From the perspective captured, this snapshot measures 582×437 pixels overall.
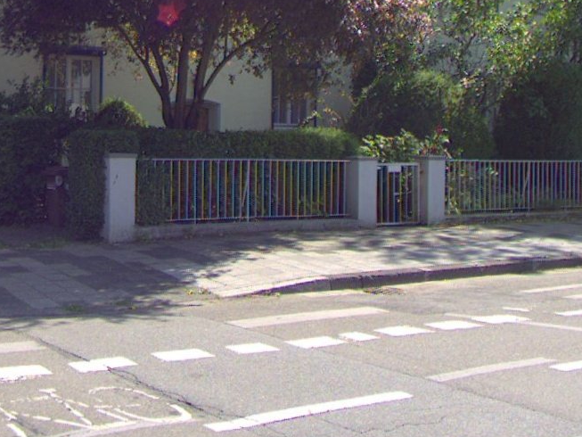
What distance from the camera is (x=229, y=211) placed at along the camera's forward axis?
13.1 metres

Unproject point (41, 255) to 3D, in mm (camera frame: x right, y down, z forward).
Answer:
(-2787, 435, 9690)

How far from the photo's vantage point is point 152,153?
12.4 metres

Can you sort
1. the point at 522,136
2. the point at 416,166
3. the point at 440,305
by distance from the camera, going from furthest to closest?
the point at 522,136, the point at 416,166, the point at 440,305

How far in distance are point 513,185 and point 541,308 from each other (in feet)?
31.0

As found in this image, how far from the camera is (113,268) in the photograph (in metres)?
9.38

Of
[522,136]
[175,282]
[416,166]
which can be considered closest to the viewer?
[175,282]

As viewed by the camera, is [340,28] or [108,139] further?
[340,28]

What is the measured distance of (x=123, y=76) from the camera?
18.5 m

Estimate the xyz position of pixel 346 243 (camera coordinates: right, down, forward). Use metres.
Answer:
(0.66, 0.30, 11.76)

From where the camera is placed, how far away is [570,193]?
1893cm

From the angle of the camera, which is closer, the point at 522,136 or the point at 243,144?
the point at 243,144

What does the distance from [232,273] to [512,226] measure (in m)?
6.35

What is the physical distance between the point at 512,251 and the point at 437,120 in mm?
6085

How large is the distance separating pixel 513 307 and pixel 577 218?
8.50 meters

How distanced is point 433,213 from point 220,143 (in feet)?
14.0

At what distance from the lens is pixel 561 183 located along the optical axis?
18.9 m

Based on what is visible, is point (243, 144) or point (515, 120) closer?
point (243, 144)

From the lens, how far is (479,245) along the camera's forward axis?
486 inches

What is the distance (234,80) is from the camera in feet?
67.1

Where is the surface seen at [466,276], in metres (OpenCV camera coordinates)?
(1.86, 0.59, 10.56)

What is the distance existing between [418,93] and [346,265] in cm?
863

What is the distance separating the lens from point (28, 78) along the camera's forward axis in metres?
14.8
